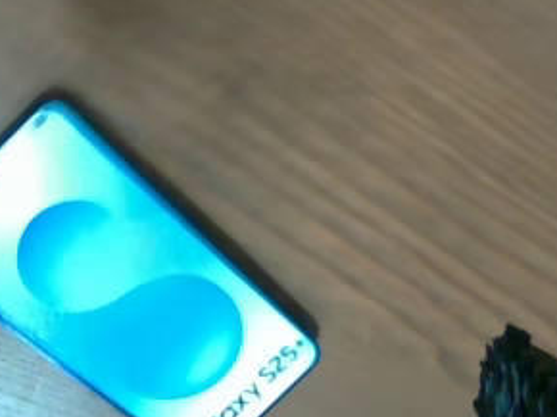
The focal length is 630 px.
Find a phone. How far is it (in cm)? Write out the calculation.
Position in the image: (60, 237)
Opposite edges: (56, 359), (193, 208)
Size in pixels = sqrt((193 - 56)^2 + (359 - 208)^2) = 204 px
Actual size: about 7.9 cm
Distance from the camera = focal length * actual size / size in pixels = 630 * 7.9 / 204 = 24.4 cm
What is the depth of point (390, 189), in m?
0.268
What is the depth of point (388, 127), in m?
0.262
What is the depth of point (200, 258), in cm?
24.8
